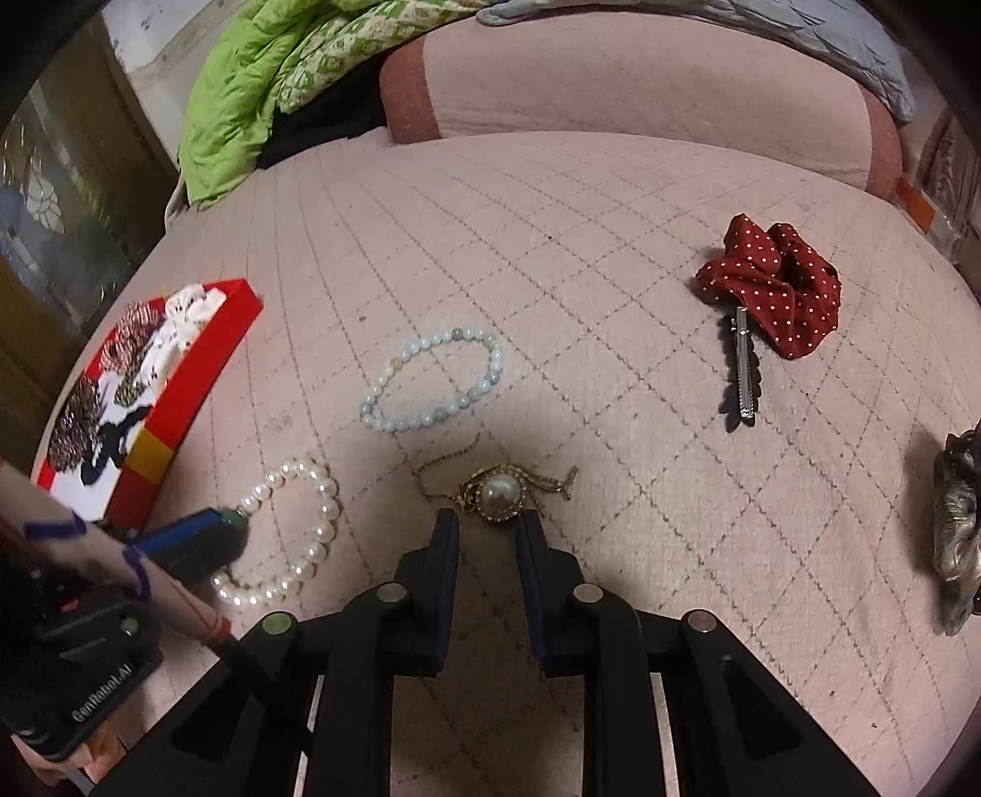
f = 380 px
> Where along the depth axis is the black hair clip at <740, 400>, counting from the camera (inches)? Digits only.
5.2
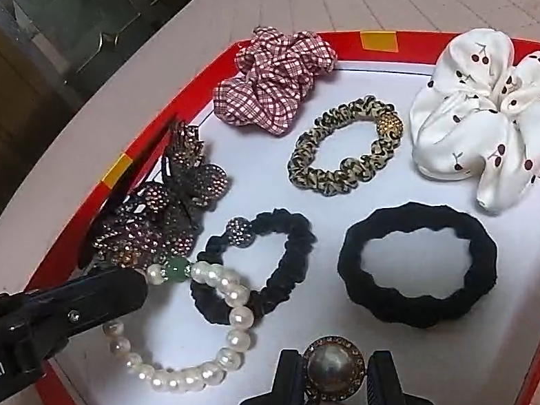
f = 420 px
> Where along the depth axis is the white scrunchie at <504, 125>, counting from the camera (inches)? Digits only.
5.8
